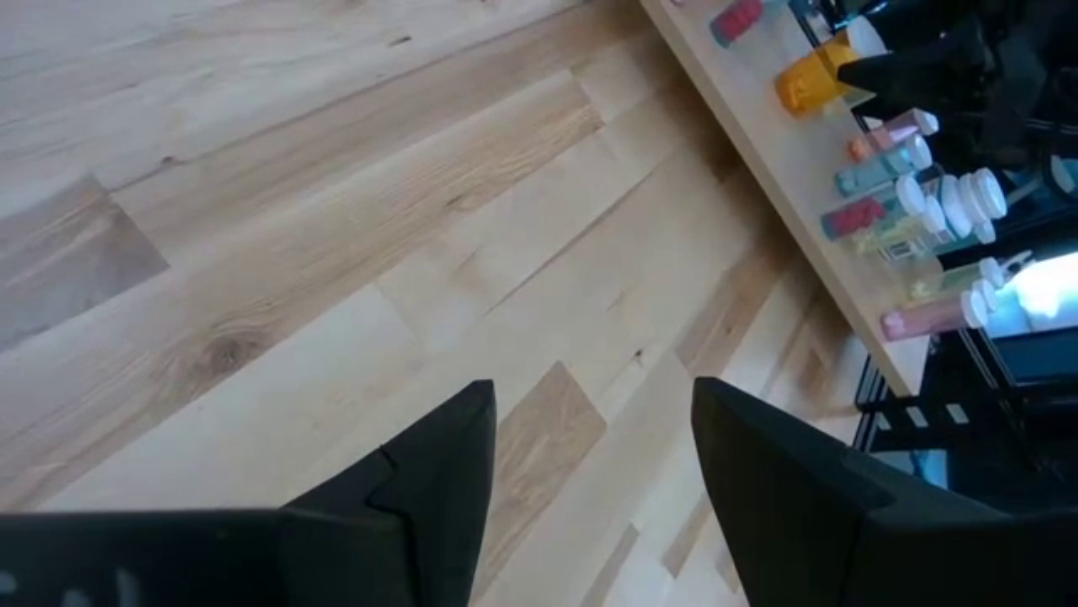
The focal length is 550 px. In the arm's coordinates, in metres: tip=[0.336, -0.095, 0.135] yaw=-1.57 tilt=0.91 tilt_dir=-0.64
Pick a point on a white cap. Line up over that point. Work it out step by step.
White cap: pixel (974, 306)
Spot straight below the gripper: (352, 452)
Gap right in the image ≈ 0.381 m
Gap up in the image ≈ 0.110 m
Image right, in the arm's axes = (cos(yaw), sin(yaw)) = (cos(-1.57), sin(-1.57)) = (0.001, -1.000)
Image up, in the arm's axes = (-sin(yaw), cos(yaw)) = (1.000, 0.001)
Move = gap right × image right + gap up × image up = 0.381 × (0.001, -1.000) + 0.110 × (1.000, 0.001) = (0.110, -0.381) m
Target = tip + move = (0.336, -0.095) + (0.110, -0.381) = (0.446, -0.476) m
Length of the move = √(0.110² + (-0.381)²) = 0.397 m
Lined up before the move (within 0.02 m)? 0.397 ≥ 0.02, so no
